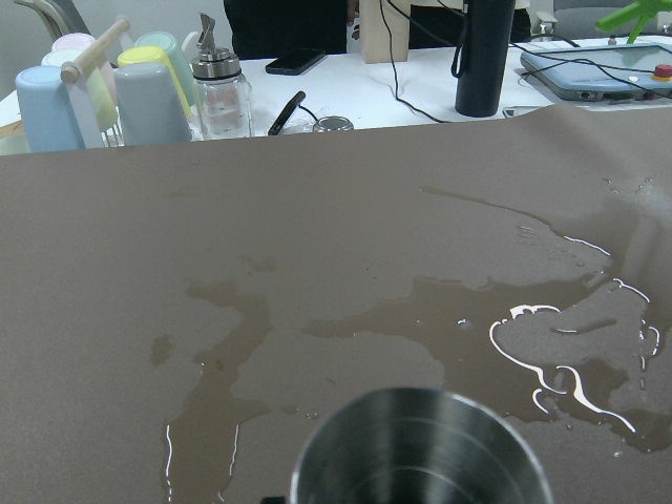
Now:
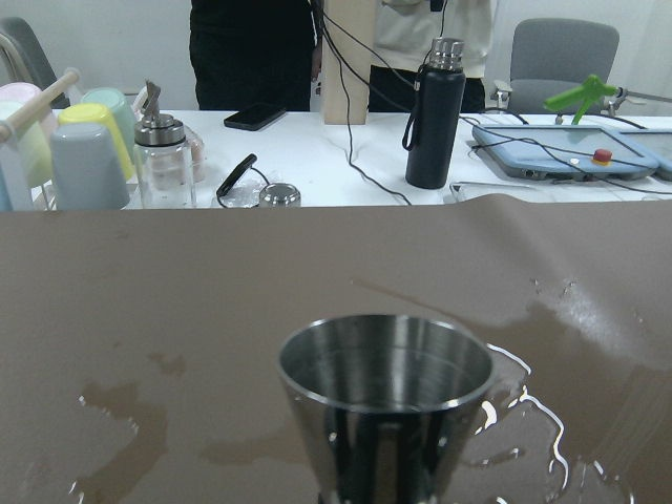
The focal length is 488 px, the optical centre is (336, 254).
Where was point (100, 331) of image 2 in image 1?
[191, 240]
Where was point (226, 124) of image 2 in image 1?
[268, 70]
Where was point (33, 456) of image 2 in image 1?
[152, 338]
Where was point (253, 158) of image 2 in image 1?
[302, 94]
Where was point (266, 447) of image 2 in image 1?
[363, 325]
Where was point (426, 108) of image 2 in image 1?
[475, 33]
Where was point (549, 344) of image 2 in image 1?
[629, 233]
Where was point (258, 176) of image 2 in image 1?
[307, 115]
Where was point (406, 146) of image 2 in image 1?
[456, 74]
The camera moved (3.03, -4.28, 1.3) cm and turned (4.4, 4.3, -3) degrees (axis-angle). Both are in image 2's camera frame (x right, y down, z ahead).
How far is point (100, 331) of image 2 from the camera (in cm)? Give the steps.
In image 1: (191, 240)
Lens distortion: small
With the camera's turn undone = (191, 240) rotated by (-4.4, -4.3, 3) degrees = (150, 269)
Disparity in y = 269 - 331 = -62 px
Pixels from centre = 269 - 254 = 15 px
Depth = (focal length · move down - pixels from centre · move ahead) / disparity = (488 · (-4.28) - 15 · 1.3) / (-62) = (-2088.64 - 19.5) / (-62) = -2108.14 / (-62) = 34.0 cm
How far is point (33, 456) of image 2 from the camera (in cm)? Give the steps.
In image 1: (152, 338)
Lens distortion: small
With the camera's turn undone = (152, 338) rotated by (-4.4, -4.3, 3) degrees = (100, 369)
Disparity in y = 369 - 456 = -87 px
Pixels from centre = 369 - 254 = 115 px
Depth = (focal length · move down - pixels from centre · move ahead) / disparity = (488 · (-4.28) - 115 · 1.3) / (-87) = (-2088.64 - 149.5) / (-87) = -2238.14 / (-87) = 25.7 cm
